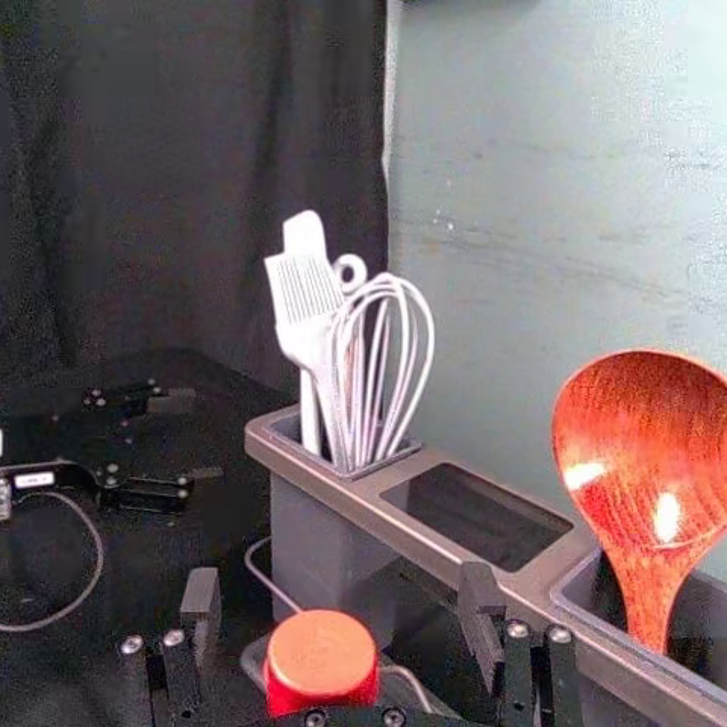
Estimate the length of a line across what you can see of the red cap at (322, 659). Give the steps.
True size ~ 2.9 cm
Endpoints: (264, 667), (376, 653)
Size in pixels = sqrt((376 - 264)**2 + (667 - 653)**2) = 113 px
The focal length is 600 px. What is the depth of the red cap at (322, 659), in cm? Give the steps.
Distance from the camera = focal length * true size / size in pixels = 600 * 2.9 / 113 = 15.4 cm
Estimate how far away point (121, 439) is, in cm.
38.1
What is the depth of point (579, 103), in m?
0.673
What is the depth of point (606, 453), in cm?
20.9
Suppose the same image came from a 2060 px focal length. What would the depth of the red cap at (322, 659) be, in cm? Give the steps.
Distance from the camera = focal length * true size / size in pixels = 2060 * 2.9 / 113 = 52.9 cm
